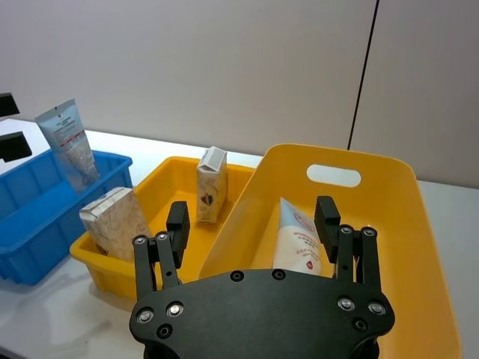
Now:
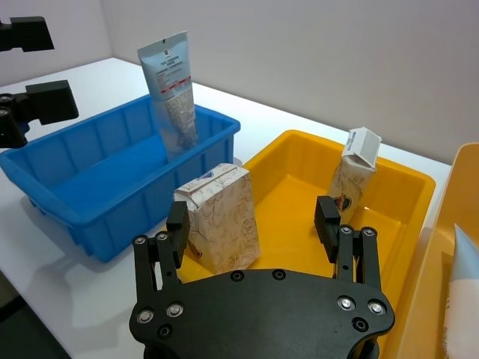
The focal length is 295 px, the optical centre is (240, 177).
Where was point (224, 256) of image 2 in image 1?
[126, 251]
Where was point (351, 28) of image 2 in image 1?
[202, 78]
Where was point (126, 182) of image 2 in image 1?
[43, 223]
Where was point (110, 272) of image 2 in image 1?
[39, 291]
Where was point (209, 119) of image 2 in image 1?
[107, 160]
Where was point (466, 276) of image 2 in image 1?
[283, 225]
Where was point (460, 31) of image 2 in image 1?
[265, 76]
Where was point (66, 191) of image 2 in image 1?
out of view
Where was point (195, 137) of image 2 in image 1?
[97, 176]
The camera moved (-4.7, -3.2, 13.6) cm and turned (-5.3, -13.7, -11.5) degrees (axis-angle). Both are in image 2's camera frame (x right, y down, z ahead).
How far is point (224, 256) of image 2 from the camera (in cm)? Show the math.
In image 1: (126, 251)
Lens distortion: small
Corrected for the turn = (126, 251) rotated by (5.3, 13.7, 11.5) degrees = (194, 203)
Parallax in y = 203 - 256 = -53 px
Pixels from centre = 203 - 177 = 26 px
Depth = (focal length × move down - pixels from centre × move ahead) / parallax = (295 × (-3.2) - 26 × 13.6) / (-53) = (-944 - 353.6) / (-53) = -1297.6 / (-53) = 24.5 cm
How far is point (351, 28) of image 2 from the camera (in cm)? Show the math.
In image 1: (202, 78)
Lens distortion: small
Corrected for the turn = (202, 78) rotated by (5.3, 13.7, 11.5) degrees = (297, 47)
Parallax in x = 297 - 351 = -54 px
Pixels from centre = 297 - 240 = 57 px
Depth = (focal length × move right - pixels from centre × move ahead) / parallax = (295 × (-4.7) - 57 × 13.6) / (-54) = (-1386.5 - 775.2) / (-54) = -2161.7 / (-54) = 40.0 cm
